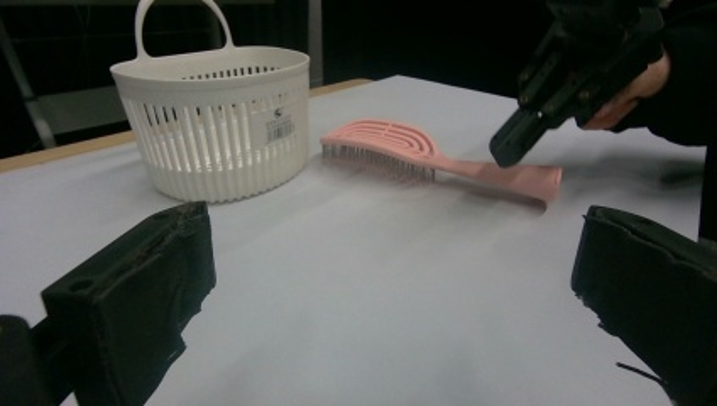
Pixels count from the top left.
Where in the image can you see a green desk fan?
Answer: green desk fan not visible
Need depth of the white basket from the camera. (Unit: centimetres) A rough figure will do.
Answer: 27 cm
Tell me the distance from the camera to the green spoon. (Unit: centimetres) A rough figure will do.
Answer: not in the image
